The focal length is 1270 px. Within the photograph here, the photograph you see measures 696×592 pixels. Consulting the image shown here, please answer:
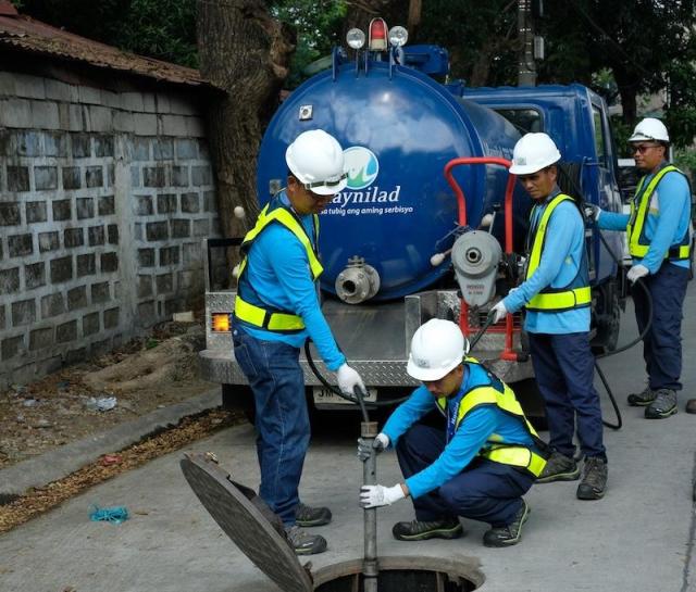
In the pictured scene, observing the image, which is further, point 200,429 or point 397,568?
point 200,429

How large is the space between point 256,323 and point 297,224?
502 mm

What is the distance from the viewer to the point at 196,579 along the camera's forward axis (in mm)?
5465

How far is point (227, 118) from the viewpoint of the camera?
12273mm

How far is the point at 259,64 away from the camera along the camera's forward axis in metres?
11.9

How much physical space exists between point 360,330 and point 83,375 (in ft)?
10.4

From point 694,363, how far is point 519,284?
3722mm

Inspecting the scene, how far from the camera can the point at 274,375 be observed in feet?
19.0

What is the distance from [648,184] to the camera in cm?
830

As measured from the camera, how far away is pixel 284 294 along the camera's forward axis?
18.9ft

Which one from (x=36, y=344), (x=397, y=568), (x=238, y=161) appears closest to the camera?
(x=397, y=568)

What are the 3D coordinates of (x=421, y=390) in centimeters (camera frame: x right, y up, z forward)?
(34, -43, 582)

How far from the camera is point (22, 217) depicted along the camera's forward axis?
31.0 ft

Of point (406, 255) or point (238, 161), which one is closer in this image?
point (406, 255)

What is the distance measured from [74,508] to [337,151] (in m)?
2.48

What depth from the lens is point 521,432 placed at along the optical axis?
582 centimetres

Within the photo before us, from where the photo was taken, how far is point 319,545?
5.76 m

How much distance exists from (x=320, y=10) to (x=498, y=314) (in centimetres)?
1534

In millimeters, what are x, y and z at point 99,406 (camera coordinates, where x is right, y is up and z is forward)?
(-1757, -784, 9000)

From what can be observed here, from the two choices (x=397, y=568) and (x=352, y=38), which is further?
(x=352, y=38)

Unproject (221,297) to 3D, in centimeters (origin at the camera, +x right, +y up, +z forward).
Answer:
(-78, -1, 781)

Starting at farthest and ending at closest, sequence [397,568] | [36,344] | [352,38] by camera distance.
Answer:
[36,344] → [352,38] → [397,568]

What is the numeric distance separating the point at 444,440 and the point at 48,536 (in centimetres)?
200
